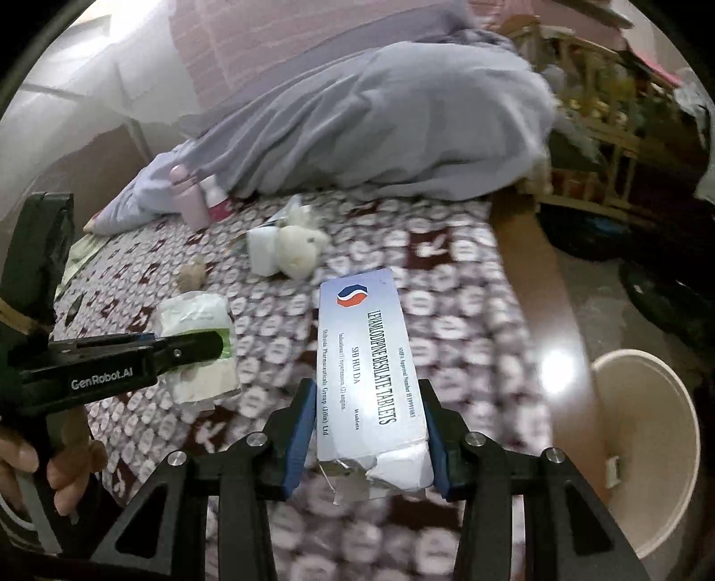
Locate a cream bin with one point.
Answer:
(648, 447)

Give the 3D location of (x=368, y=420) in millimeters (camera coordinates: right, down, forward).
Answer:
(3, 39, 99)

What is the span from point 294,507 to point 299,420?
0.094 metres

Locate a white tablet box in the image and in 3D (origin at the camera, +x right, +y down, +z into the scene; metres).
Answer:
(371, 380), at (0.005, 0.027, 0.112)

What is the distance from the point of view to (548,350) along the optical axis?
17.9cm

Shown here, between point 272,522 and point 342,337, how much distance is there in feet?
0.423

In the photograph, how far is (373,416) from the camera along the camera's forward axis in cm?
10.0

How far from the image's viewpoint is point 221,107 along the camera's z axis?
44.4 centimetres

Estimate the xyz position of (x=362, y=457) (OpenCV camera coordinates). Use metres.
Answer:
(0.001, 0.050, 0.088)

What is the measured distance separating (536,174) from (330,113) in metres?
0.282

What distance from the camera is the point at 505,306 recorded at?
0.193 meters

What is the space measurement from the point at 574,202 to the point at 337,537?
1082 millimetres

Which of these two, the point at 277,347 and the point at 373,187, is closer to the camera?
the point at 277,347

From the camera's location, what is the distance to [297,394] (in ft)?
0.344

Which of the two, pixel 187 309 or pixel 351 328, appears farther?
pixel 187 309

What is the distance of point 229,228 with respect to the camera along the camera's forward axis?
1.587ft

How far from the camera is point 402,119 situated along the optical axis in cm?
24.5

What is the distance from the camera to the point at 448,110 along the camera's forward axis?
8.89 inches

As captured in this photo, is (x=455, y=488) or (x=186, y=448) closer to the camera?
(x=455, y=488)
